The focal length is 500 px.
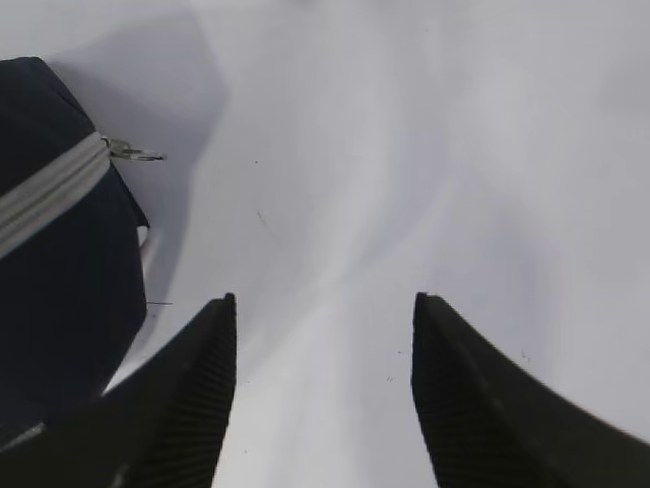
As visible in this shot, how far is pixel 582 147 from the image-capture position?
352 millimetres

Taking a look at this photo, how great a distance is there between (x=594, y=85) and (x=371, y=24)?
0.163m

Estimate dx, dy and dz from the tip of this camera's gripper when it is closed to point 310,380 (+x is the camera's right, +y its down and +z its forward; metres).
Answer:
(-0.010, 0.080, 0.219)

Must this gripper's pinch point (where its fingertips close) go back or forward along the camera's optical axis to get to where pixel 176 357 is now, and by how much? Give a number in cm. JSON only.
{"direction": "back", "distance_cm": 3.2}

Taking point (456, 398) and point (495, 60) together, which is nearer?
point (456, 398)

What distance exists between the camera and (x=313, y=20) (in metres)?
0.341

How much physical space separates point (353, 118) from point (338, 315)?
5.35 inches

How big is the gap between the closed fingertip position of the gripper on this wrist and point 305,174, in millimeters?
229

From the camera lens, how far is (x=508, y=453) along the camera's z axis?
66mm

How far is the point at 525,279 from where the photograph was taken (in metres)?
0.349

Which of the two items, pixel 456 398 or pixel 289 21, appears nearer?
pixel 456 398

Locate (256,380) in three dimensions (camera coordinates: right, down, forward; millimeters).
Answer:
(-48, 105, 338)

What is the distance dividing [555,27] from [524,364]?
0.773 ft

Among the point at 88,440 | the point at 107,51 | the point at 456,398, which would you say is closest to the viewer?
the point at 88,440

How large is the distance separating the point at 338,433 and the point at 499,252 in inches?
6.54

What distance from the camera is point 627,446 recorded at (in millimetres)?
64

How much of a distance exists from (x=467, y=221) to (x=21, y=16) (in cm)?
32.9

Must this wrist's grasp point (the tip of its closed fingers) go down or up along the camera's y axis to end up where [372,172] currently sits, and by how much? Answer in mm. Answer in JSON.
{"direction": "up", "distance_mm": 62}

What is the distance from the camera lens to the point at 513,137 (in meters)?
0.349

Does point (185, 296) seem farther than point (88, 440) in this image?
Yes

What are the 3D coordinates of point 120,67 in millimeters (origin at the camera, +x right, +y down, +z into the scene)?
(-138, -105, 334)

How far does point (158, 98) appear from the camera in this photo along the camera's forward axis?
1.103ft

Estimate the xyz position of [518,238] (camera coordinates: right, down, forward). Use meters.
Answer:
(0.133, 0.009, 0.349)

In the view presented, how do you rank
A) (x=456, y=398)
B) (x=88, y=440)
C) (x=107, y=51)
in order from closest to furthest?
(x=88, y=440) → (x=456, y=398) → (x=107, y=51)

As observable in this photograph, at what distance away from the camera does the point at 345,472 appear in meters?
0.340

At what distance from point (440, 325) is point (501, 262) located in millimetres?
267

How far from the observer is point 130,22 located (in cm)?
33.5
